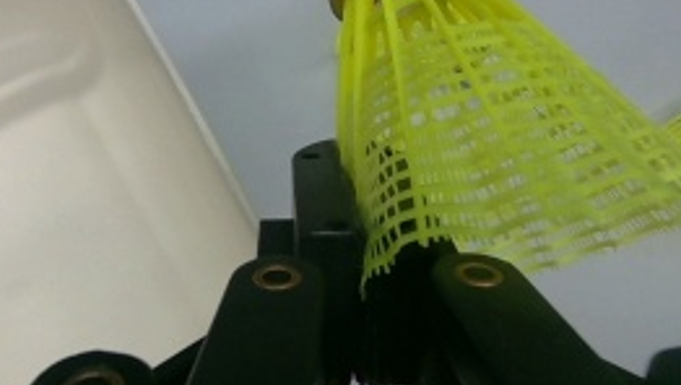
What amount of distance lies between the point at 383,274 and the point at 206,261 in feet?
0.595

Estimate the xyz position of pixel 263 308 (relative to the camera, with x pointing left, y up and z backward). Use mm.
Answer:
(10, -15, -72)

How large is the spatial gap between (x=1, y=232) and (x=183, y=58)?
11.8 centimetres

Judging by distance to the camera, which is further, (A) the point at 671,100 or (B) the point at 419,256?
(A) the point at 671,100

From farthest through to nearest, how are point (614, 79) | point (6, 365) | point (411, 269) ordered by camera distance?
point (614, 79) > point (6, 365) > point (411, 269)

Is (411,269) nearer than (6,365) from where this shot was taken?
Yes

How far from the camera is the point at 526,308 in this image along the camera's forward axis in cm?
7.4

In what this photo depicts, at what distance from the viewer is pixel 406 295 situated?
0.087m

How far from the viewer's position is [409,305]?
88 millimetres

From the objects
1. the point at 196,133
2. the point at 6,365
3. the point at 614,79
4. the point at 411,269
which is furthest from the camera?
the point at 614,79

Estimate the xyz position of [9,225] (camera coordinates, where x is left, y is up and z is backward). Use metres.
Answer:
(0.149, -0.015, -0.242)

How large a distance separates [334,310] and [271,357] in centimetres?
2.5

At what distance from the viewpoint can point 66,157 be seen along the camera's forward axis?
25.4 centimetres

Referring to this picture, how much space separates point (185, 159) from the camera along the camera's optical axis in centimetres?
26.5

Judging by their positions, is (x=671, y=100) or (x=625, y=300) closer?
(x=625, y=300)

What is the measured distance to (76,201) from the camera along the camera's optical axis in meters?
0.250

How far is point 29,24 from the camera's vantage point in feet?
0.872

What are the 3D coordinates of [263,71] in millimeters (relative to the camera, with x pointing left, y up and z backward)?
(39, 61, -284)

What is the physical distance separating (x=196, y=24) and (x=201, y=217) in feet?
0.330

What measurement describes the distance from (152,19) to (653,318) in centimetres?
28.9

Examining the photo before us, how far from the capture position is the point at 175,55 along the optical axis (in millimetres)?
278

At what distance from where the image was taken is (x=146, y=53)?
0.276 metres

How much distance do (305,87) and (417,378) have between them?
21.6 centimetres
